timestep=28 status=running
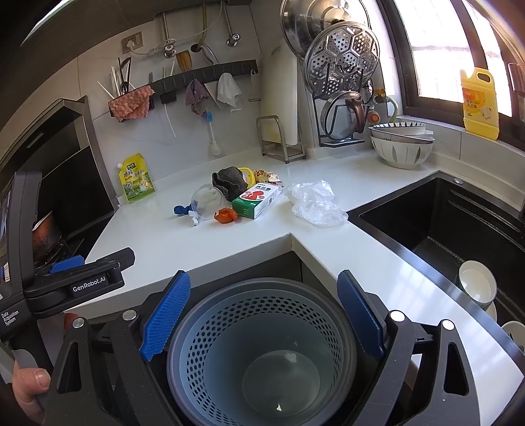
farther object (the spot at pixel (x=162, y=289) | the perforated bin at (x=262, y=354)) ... perforated bin at (x=262, y=354)
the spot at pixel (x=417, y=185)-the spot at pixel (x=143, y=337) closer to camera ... spot at pixel (x=143, y=337)
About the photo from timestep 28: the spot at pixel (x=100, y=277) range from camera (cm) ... 10.8
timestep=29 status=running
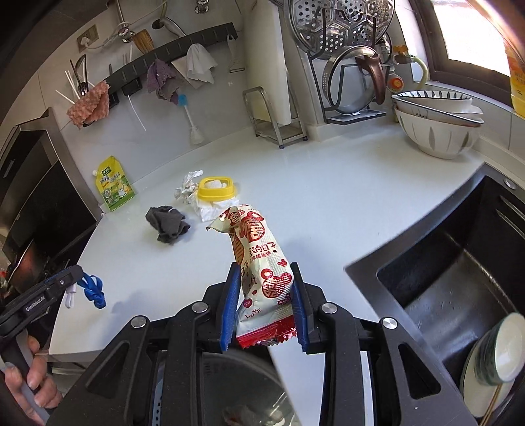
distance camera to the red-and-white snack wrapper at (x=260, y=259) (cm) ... 10.9
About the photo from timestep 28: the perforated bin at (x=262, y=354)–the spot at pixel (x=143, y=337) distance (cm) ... 47.2
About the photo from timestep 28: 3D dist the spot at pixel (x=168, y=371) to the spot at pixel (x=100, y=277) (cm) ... 20.0
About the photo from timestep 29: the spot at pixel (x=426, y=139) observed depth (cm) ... 25.2
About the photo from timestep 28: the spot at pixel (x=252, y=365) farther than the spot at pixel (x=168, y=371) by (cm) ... 20.3
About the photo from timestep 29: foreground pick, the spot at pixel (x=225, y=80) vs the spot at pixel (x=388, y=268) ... spot at pixel (x=388, y=268)
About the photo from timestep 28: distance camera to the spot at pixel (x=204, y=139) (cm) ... 74.0
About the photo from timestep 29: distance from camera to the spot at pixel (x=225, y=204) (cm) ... 33.4
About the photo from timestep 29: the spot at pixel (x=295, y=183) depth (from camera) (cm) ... 33.7
